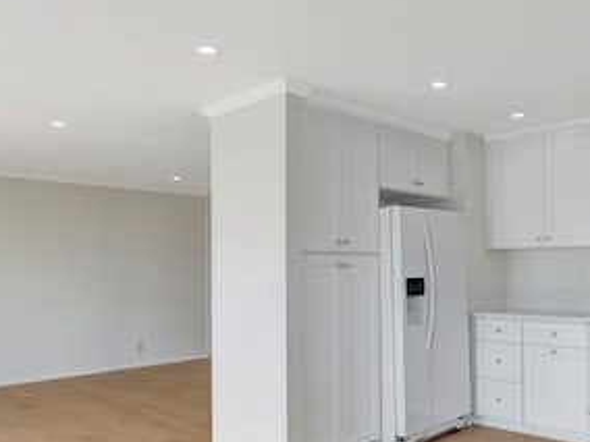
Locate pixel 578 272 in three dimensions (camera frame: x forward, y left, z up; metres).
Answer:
(4.49, -2.27, -0.43)

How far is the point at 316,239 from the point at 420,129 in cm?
137

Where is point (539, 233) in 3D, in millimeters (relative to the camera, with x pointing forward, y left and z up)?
(4431, -1915, -110)

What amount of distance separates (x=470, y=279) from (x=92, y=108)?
10.0 ft

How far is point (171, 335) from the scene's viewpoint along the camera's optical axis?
8073 millimetres

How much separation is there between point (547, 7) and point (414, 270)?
2.02 metres

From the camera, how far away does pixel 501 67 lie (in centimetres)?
316

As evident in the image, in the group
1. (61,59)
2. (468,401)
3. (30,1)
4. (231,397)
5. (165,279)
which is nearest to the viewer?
(30,1)

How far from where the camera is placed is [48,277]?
700 centimetres

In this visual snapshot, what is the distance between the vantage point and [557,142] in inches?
173

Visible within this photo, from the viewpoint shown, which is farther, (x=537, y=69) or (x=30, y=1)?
(x=537, y=69)

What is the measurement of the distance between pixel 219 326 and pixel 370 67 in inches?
73.2

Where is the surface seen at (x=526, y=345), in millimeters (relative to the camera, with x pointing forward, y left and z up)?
(4149, -1732, -936)

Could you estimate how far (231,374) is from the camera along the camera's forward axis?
3.66 m

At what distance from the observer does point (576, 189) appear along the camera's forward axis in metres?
4.24

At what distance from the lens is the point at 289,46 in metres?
2.90

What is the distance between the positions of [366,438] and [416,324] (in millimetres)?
863

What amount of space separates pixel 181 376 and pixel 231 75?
4.63m

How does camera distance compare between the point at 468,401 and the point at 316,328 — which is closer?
the point at 316,328

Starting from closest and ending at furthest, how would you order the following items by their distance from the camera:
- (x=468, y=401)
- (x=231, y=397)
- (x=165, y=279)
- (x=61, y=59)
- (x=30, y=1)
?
(x=30, y=1)
(x=61, y=59)
(x=231, y=397)
(x=468, y=401)
(x=165, y=279)

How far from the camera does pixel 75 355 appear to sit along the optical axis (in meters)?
7.12

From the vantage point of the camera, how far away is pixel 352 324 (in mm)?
3781
